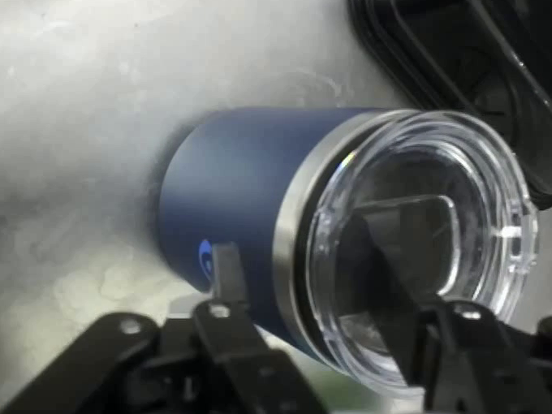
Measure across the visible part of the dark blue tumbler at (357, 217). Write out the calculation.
Real size ≈ 13.7 cm
Endpoints: (192, 131), (515, 301)
Size in the image = √((515 - 192)² + (301 - 131)²) = 365 px
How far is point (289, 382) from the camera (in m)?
0.095
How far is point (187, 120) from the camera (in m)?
0.262
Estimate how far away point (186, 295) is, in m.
0.276
